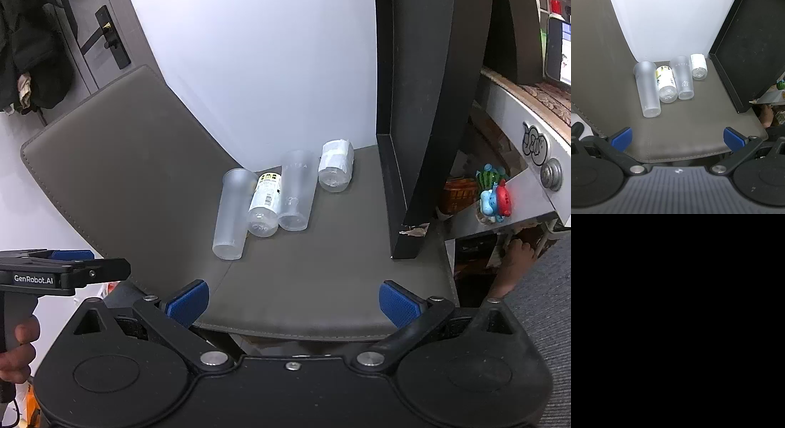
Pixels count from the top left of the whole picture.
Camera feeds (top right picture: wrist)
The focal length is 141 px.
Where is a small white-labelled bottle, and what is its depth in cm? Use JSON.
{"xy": [698, 67], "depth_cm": 47.5}
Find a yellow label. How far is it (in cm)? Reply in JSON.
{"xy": [665, 83], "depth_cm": 42.5}
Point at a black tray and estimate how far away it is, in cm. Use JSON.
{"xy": [760, 42], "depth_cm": 33.8}
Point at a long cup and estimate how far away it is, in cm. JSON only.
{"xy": [647, 87], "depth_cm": 40.7}
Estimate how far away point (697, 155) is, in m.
0.34
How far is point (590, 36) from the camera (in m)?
0.23
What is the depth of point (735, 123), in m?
0.42
